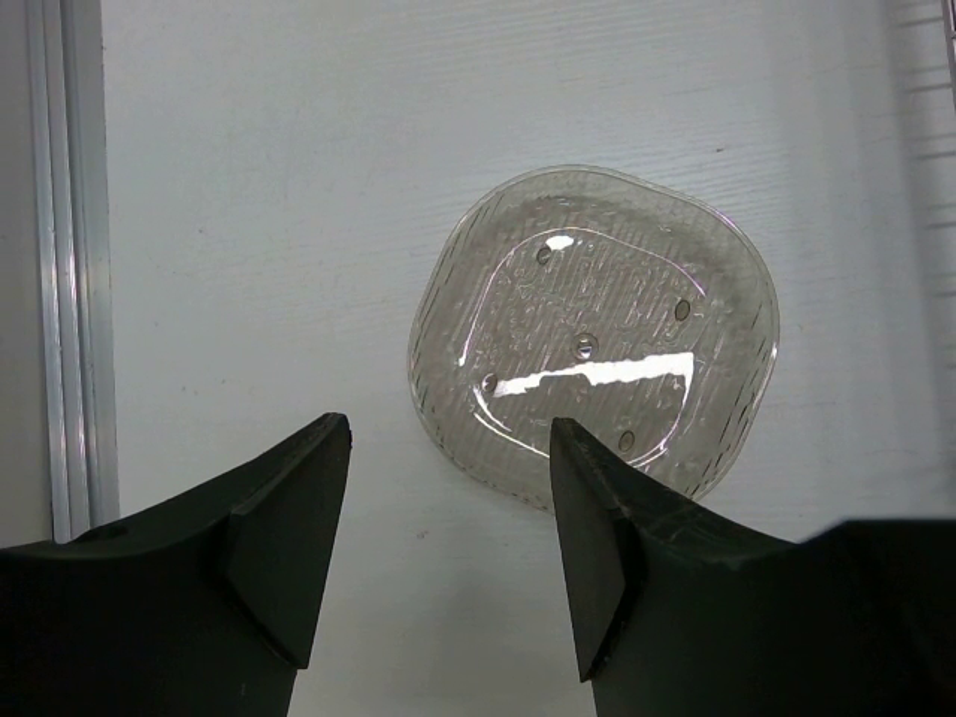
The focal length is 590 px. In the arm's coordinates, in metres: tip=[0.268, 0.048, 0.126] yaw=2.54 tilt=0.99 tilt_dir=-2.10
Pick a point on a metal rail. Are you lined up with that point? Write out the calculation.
Metal rail: pixel (60, 254)
Where the gripper would land, going straight down: (487, 427)
Error right in the image ≈ -0.245 m
Error up in the image ≈ 0.097 m
Image right, in the arm's axes = (cos(yaw), sin(yaw)) = (cos(2.54), sin(2.54)) = (-0.824, 0.566)
Image up, in the arm's axes = (-sin(yaw), cos(yaw)) = (-0.566, -0.824)
Move = error right × image right + error up × image up = -0.245 × (-0.824, 0.566) + 0.097 × (-0.566, -0.824) = (0.147, -0.219) m
Target = tip + move = (0.268, 0.048) + (0.147, -0.219) = (0.415, -0.171) m
Length of the move = √(0.147² + (-0.219)²) = 0.264 m
Lined up (within 0.02 m)? 0.264 ≥ 0.02, so no
